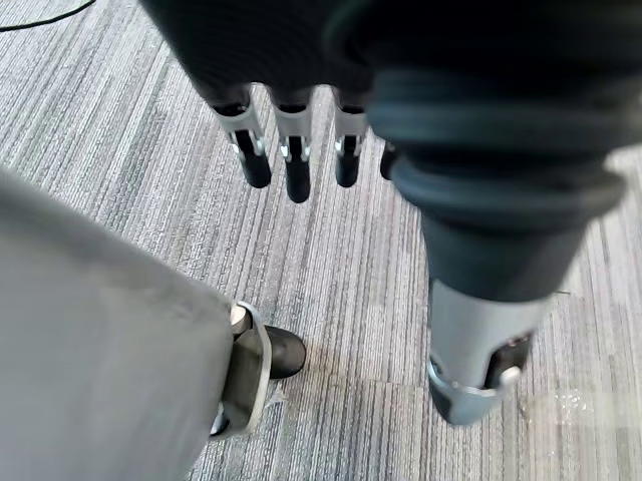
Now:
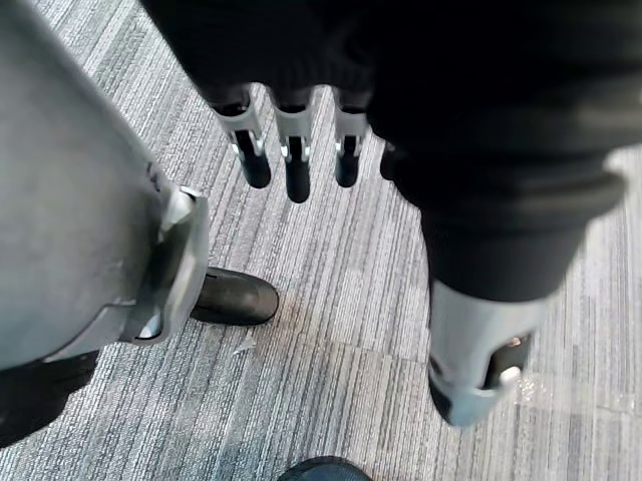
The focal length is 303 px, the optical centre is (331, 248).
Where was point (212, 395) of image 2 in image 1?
[254, 444]
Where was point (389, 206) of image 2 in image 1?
[402, 239]
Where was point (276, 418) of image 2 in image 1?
[317, 462]
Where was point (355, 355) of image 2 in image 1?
[386, 390]
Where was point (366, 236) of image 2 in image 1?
[383, 272]
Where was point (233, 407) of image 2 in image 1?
[275, 454]
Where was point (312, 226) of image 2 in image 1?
[331, 269]
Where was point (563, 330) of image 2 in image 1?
[596, 342]
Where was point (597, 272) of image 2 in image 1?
[623, 277]
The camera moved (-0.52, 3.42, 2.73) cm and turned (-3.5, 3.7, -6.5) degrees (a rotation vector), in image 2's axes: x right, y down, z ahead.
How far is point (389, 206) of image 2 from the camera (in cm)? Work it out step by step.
In image 1: (402, 239)
Lens distortion: small
With the camera's turn undone = (402, 239) rotated by (3.5, -3.7, 6.5) degrees = (383, 228)
Disparity in y = 228 - 206 = 22 px
Pixels from centre = 228 - 248 = -20 px
Depth = (focal length * move down - pixels from centre * move ahead) / disparity = (303 * 3.42 - (-20) * 2.73) / 22 = (1036.26 - (-54.6)) / 22 = 1090.86 / 22 = 49.6 cm
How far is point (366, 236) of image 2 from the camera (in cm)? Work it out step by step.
In image 1: (383, 272)
Lens distortion: small
With the camera's turn undone = (383, 272) rotated by (3.5, -3.7, 6.5) degrees = (361, 258)
Disparity in y = 258 - 236 = 22 px
Pixels from centre = 258 - 248 = 10 px
Depth = (focal length * move down - pixels from centre * move ahead) / disparity = (303 * 3.42 - 10 * 2.73) / 22 = (1036.26 - 27.3) / 22 = 1008.96 / 22 = 45.9 cm
